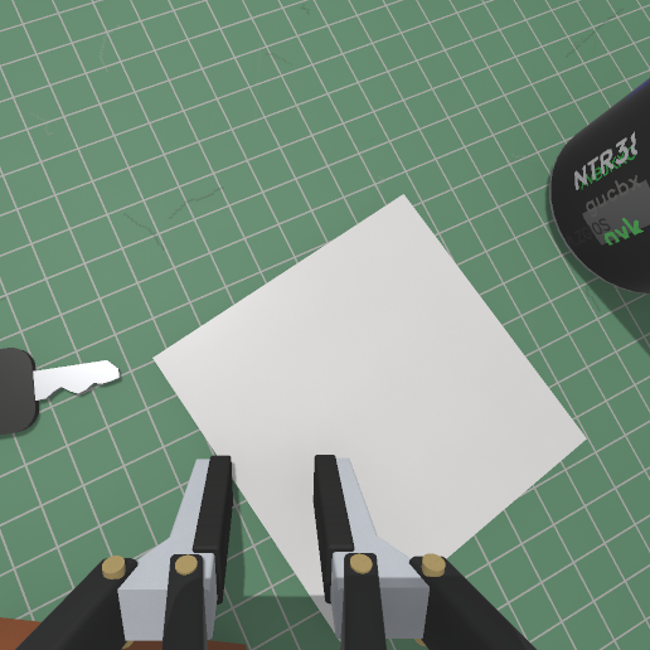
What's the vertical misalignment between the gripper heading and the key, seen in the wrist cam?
Up 2.4cm
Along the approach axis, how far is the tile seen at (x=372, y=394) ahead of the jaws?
About 1.8cm
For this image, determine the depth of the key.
About 14.0cm
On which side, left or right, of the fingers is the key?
Left
